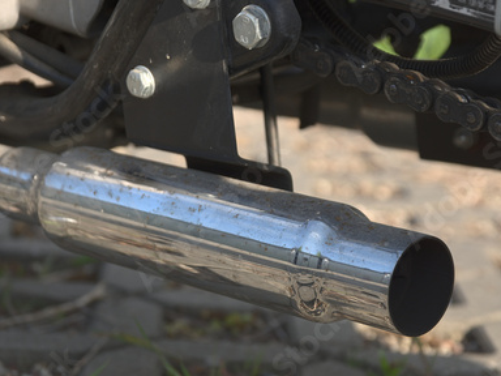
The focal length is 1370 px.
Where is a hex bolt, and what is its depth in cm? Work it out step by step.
Location: (252, 28)
Edge pixels: (251, 48), (253, 4)
Size in pixels = √((253 − 251)² + (48 − 4)²) = 44 px
Real size ≈ 2.2 cm
Depth = focal length × real size ÷ size in pixels = 1370 × 2.2 ÷ 44 = 68.5 cm
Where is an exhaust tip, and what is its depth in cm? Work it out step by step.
Location: (420, 286)
Edge pixels: (407, 334), (435, 238)
Size in pixels = √((435 − 407)² + (334 − 238)²) = 100 px
Real size ≈ 5.1 cm
Depth = focal length × real size ÷ size in pixels = 1370 × 5.1 ÷ 100 = 69.9 cm
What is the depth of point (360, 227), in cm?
67.2
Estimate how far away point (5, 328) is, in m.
0.969
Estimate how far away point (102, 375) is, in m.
0.880
